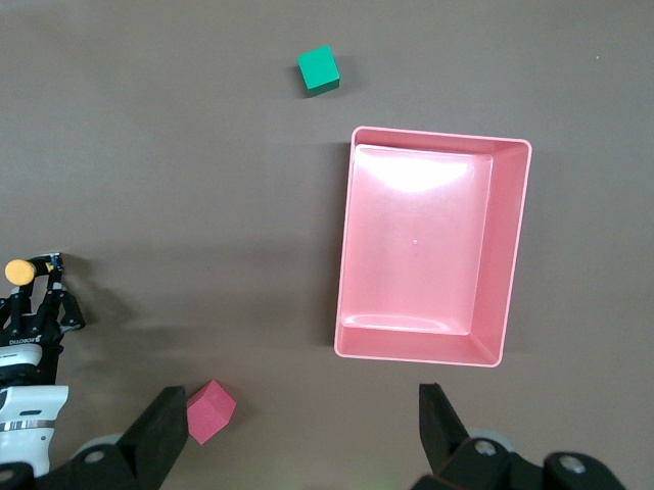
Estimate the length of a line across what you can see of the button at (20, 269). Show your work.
Actual size ≈ 3.7 cm
Opposite edges: (20, 259), (20, 285)
Apparent size = 285 − 259 = 26 px
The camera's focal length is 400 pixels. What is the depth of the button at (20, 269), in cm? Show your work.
Distance from the camera = focal length × actual size ÷ apparent size = 400 × 3.7 ÷ 26 = 56.9 cm
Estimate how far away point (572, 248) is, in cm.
64.5
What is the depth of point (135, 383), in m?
0.687
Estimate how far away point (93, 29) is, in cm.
60.3
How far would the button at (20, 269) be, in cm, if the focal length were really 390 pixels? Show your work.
Distance from the camera = focal length × actual size ÷ apparent size = 390 × 3.7 ÷ 26 = 55.5 cm
